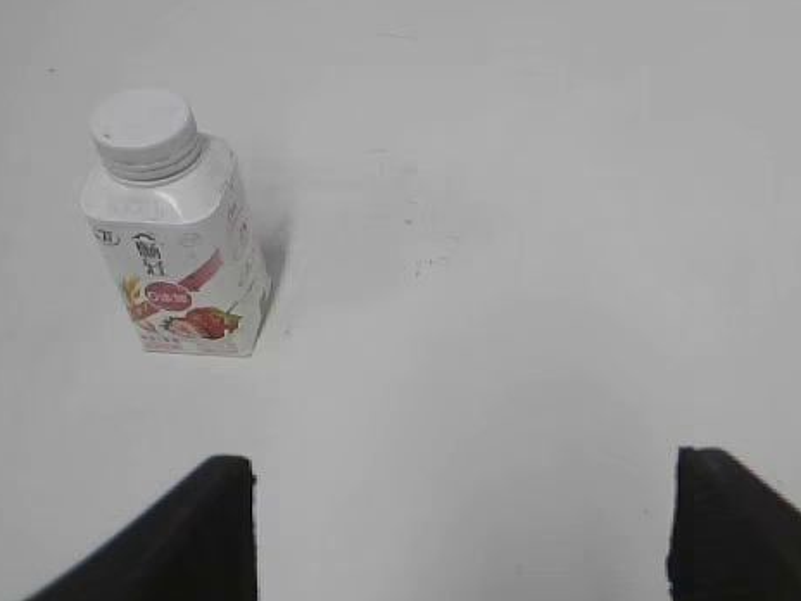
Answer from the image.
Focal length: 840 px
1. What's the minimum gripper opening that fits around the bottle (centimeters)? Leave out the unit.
6.2
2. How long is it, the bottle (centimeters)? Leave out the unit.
12.6
